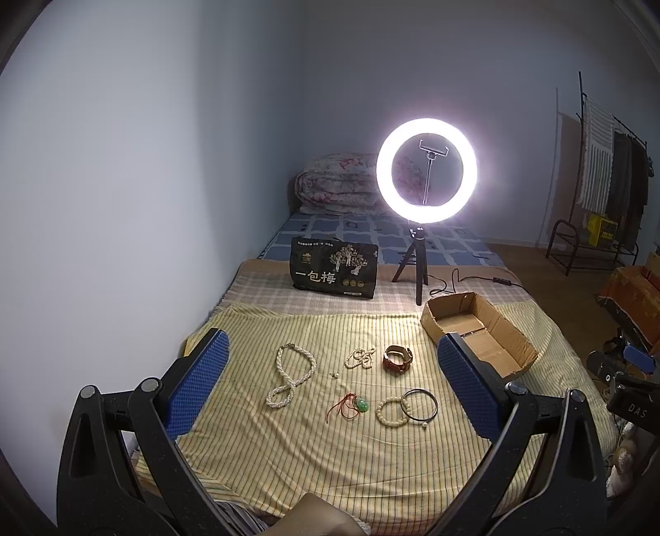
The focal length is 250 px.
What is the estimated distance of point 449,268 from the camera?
82.4 cm

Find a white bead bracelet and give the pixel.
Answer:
(392, 411)

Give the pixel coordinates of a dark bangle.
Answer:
(420, 405)

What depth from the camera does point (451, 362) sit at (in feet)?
0.311

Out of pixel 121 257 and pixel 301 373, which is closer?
pixel 121 257

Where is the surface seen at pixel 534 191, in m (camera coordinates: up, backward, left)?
(0.604, -1.648, -1.798)

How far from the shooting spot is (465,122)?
58.79 inches

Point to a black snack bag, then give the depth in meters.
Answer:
(334, 268), 0.672 meters

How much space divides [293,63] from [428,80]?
944 mm

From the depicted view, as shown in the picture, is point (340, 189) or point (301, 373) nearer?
point (301, 373)

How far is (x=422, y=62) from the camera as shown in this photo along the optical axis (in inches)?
51.47

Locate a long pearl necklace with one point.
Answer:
(291,376)

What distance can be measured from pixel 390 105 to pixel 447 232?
0.982 meters

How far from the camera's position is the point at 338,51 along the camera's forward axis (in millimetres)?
1316

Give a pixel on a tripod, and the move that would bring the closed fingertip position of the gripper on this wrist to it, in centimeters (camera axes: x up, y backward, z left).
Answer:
(420,257), offset (4.1, -51.9, -23.9)

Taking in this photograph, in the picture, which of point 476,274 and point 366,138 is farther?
point 366,138

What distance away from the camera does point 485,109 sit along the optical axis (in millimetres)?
1417

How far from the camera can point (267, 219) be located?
103.5 centimetres

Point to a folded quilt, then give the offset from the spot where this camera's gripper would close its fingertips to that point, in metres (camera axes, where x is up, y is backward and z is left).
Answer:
[338,182], offset (0.450, -1.184, -0.043)

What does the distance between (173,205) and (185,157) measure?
114mm

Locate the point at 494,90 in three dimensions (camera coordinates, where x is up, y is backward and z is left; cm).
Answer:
(131.1, -132.4, -126.1)

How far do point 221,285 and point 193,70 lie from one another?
1.899 feet

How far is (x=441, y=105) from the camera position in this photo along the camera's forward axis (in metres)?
1.456
